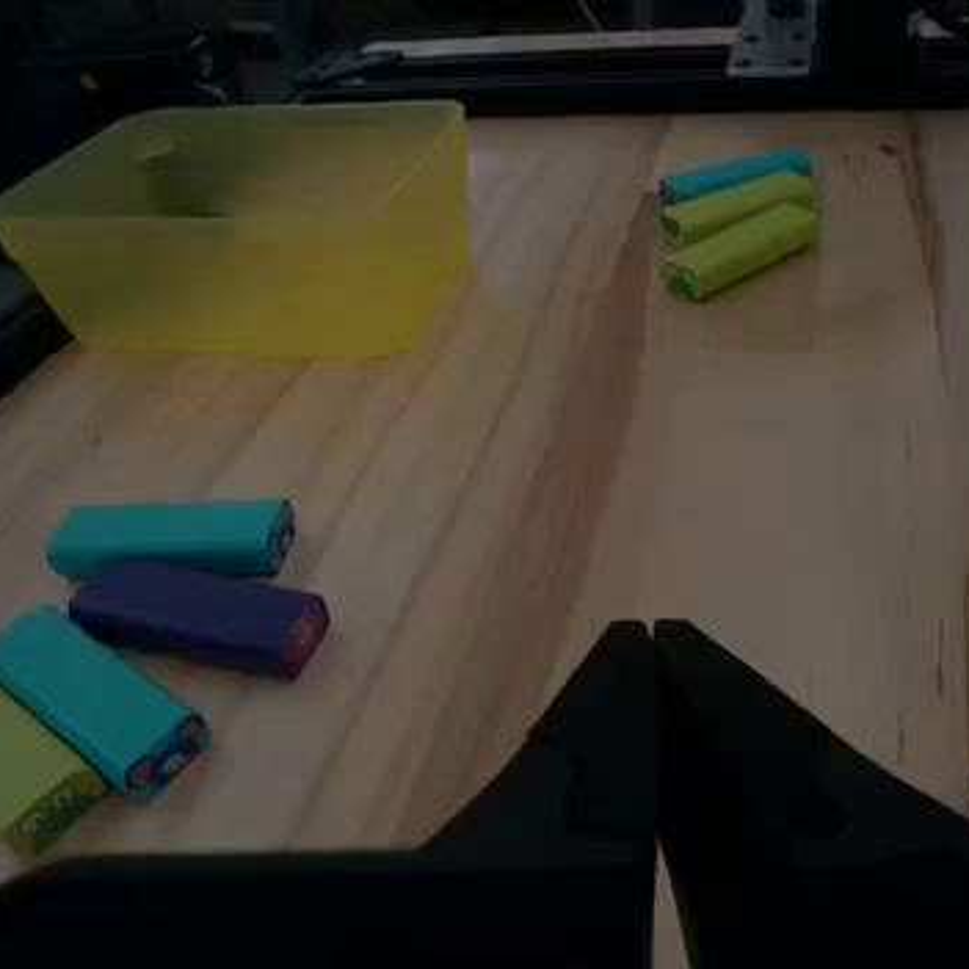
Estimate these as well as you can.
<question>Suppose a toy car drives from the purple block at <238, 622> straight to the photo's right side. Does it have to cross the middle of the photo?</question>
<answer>yes</answer>
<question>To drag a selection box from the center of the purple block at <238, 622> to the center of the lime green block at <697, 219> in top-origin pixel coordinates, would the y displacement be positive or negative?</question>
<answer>negative</answer>
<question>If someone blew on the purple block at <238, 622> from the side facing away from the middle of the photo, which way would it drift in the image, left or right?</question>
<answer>right</answer>
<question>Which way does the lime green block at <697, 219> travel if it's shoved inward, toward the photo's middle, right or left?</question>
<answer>left</answer>
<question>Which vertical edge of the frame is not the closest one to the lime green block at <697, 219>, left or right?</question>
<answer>left</answer>
